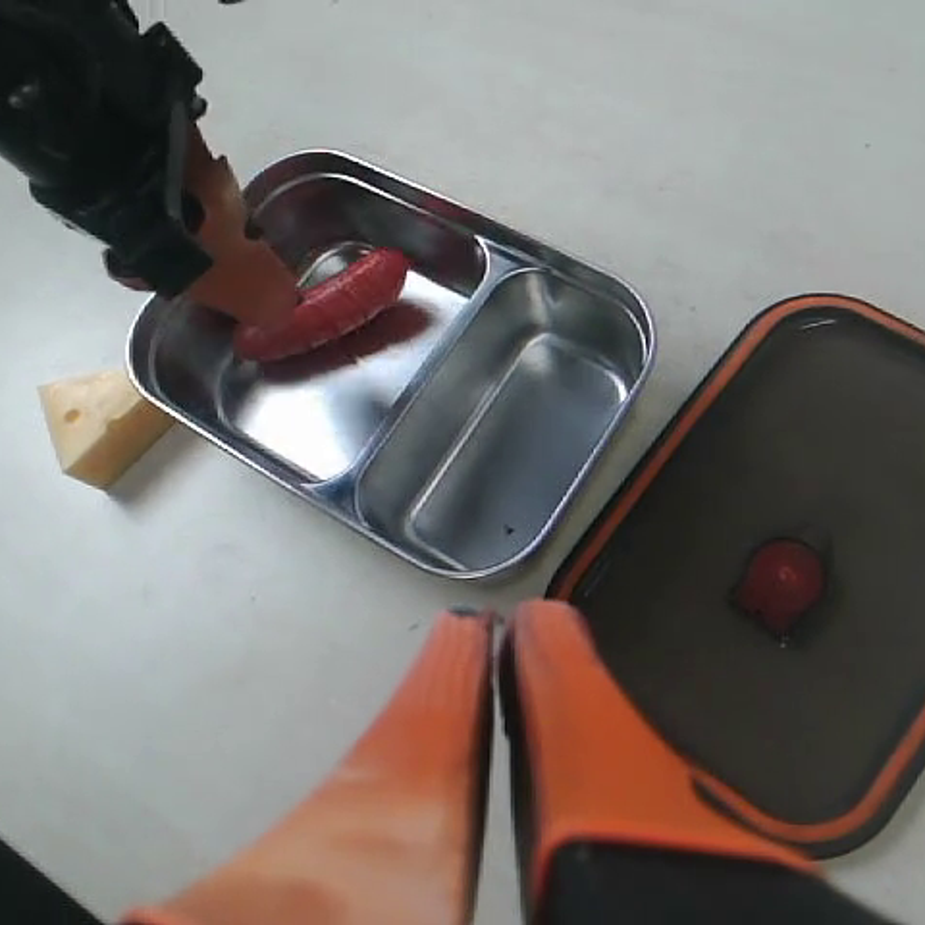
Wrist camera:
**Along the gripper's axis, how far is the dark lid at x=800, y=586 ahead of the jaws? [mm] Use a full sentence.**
The axial distance from the jaws to the dark lid at x=800, y=586 is 231 mm.

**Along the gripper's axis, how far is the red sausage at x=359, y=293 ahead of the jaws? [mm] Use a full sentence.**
The axial distance from the jaws to the red sausage at x=359, y=293 is 351 mm.

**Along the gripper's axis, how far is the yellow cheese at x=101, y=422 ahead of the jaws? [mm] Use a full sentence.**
The axial distance from the jaws to the yellow cheese at x=101, y=422 is 325 mm.

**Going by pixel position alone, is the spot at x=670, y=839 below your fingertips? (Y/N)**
Y.

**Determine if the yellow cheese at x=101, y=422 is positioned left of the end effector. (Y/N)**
Y

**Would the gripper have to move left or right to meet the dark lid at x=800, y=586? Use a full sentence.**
Relative to the end effector, the dark lid at x=800, y=586 falls on the right.

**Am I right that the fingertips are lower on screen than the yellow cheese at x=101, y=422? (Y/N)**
Y.

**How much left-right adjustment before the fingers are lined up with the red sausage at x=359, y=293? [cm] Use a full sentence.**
The side offset from the fingertips to the red sausage at x=359, y=293 works out to 6.7 cm left.

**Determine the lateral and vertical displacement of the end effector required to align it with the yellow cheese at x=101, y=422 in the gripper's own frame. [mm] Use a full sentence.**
Aligning the claw with the yellow cheese at x=101, y=422 in the tool frame takes 188 mm left and 86 mm down.

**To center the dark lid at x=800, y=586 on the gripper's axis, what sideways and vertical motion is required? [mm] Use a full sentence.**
To line the gripper up with the dark lid at x=800, y=586 in its own frame, it should move 120 mm right and 122 mm down.

